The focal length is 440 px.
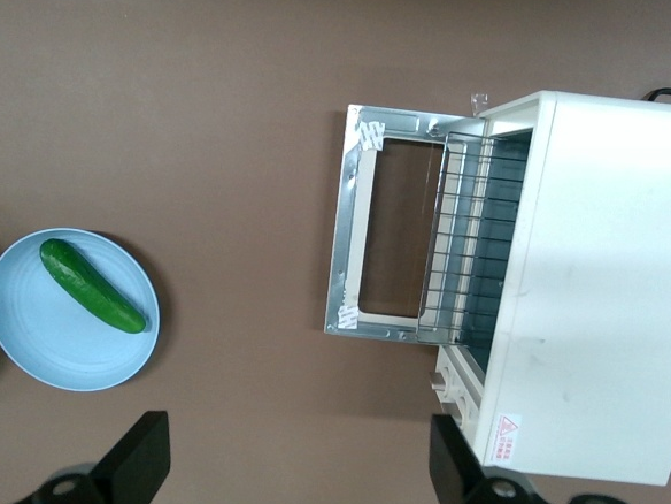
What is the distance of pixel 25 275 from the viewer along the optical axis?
1.918 feet

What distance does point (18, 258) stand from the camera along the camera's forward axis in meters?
0.574

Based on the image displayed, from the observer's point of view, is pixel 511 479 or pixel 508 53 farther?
pixel 508 53

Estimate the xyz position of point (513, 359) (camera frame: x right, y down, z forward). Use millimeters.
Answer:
(164, 99, 405)

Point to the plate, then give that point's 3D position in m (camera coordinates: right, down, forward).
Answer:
[71,313], at (-0.360, 0.084, 0.599)

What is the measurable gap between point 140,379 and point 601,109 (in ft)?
2.091

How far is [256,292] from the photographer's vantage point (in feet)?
1.990

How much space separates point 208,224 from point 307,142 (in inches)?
6.66

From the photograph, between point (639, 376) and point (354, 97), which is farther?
point (354, 97)

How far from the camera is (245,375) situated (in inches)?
24.78

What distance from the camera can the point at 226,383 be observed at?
63.1cm

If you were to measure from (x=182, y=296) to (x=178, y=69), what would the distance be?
0.291 meters

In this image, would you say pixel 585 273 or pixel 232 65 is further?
pixel 232 65

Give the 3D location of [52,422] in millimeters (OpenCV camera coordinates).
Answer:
(-416, 251, 638)

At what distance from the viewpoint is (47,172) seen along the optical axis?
56.8cm

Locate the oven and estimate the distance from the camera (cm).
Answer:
(594, 284), 39.2 cm

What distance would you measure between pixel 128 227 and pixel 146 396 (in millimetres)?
246

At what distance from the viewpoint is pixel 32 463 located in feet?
2.133

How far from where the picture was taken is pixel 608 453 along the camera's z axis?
16.76 inches
